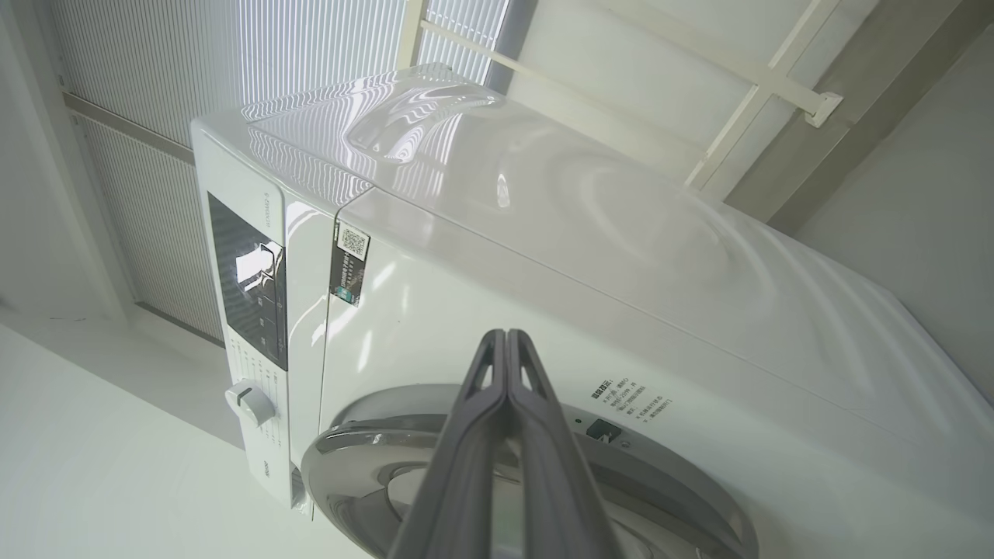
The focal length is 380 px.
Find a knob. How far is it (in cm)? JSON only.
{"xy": [250, 402], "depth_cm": 41.0}
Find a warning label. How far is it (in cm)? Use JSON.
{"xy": [626, 394], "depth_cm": 25.5}
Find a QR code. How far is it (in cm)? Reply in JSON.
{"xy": [353, 239], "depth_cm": 24.7}
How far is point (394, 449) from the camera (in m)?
0.298
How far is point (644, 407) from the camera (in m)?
0.257
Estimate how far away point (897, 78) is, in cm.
68.4
